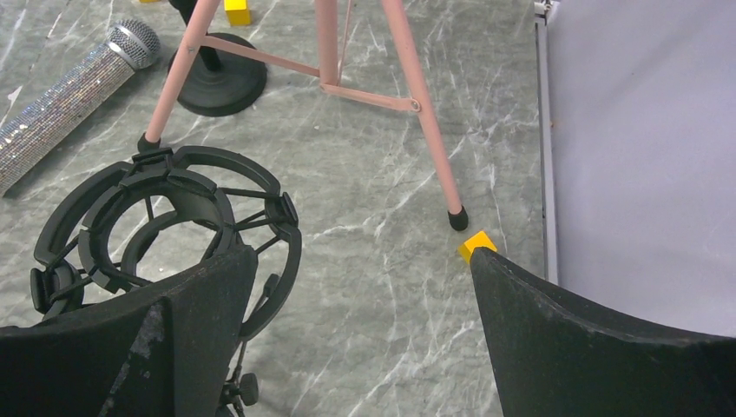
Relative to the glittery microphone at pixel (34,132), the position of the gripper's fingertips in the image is lower.
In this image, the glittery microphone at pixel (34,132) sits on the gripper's left.
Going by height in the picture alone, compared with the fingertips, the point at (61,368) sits lower.
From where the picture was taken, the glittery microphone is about 0.37 metres away.
